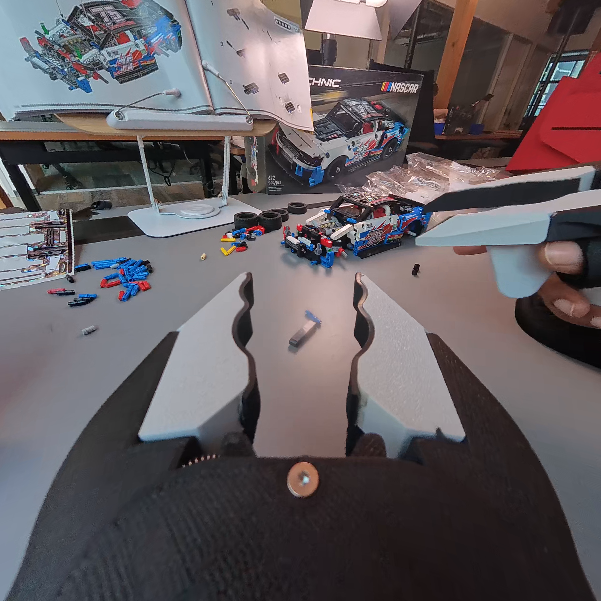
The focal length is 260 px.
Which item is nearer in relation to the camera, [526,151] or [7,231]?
[7,231]

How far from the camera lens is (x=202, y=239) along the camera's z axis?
43.9 cm

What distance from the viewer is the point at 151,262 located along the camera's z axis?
1.216 feet

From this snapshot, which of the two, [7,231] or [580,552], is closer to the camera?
[580,552]

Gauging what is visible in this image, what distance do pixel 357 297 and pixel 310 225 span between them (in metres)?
0.328

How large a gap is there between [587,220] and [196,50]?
0.520 meters

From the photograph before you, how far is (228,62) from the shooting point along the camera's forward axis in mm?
417

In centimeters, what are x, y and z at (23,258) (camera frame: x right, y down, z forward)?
(-35.4, -5.3, 34.3)

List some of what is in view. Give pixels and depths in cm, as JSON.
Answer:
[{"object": "blue pin", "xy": [312, 315], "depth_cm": 28.0}, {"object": "instruction book", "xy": [127, 48], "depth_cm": 36.3}, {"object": "short black beam", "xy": [302, 335], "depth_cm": 25.1}, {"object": "white stand", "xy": [181, 214], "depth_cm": 50.8}, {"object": "grey table", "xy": [553, 417], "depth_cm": 19.6}]

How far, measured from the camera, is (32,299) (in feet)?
0.961

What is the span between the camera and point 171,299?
30.3cm

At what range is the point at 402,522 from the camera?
44 millimetres

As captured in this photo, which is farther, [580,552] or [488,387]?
[488,387]

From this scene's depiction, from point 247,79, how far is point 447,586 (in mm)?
580

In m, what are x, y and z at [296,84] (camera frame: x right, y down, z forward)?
(-0.006, -0.444, 0.540)

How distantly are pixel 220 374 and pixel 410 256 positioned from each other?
1.326ft

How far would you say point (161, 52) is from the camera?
377 millimetres

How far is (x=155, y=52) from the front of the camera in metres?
0.376
